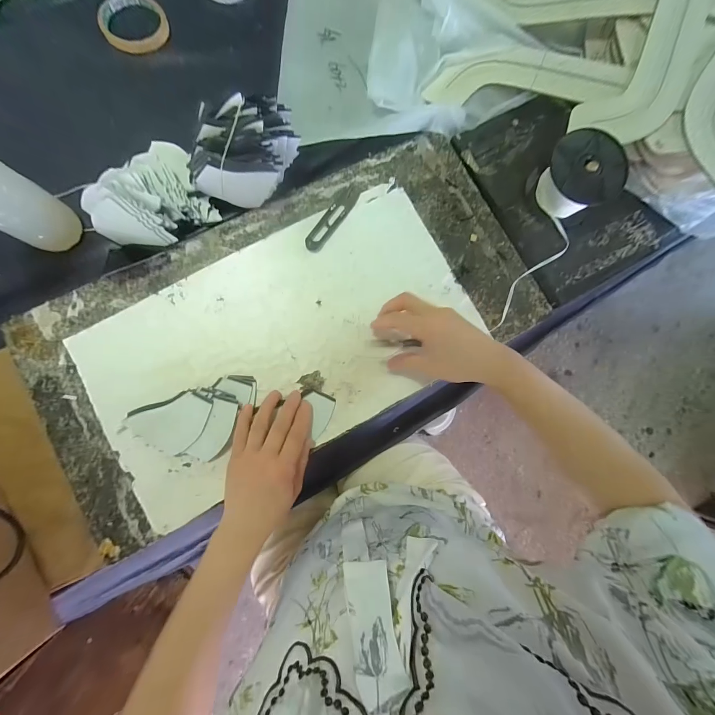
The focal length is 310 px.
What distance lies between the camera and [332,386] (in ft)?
1.238

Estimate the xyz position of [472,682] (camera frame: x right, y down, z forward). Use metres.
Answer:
(0.059, 0.169, 0.162)

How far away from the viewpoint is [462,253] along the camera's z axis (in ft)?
1.354

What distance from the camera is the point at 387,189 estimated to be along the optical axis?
1.365ft

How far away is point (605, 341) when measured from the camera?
127.1 centimetres

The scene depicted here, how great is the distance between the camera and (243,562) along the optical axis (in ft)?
1.015

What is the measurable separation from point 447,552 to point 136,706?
0.302m

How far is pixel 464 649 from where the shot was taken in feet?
0.577

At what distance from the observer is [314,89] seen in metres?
0.444

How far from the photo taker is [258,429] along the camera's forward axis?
0.343 m

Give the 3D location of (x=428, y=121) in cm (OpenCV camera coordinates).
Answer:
(9.6, -32.1, 42.4)

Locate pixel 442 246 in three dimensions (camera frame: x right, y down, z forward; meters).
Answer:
(0.111, -0.146, 0.410)

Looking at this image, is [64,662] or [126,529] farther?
[64,662]

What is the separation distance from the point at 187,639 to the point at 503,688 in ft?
0.907

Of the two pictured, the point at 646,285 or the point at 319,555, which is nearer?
the point at 319,555

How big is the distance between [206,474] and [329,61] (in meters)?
0.588

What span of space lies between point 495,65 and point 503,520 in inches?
48.68

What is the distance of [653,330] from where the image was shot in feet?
4.157

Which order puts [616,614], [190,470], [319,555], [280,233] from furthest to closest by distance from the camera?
[280,233], [190,470], [319,555], [616,614]

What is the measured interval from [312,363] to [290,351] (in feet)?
0.100

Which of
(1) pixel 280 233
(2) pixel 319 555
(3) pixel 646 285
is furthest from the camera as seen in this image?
(3) pixel 646 285

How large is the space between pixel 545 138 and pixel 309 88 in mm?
346

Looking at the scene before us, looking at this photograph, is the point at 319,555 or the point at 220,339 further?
the point at 220,339
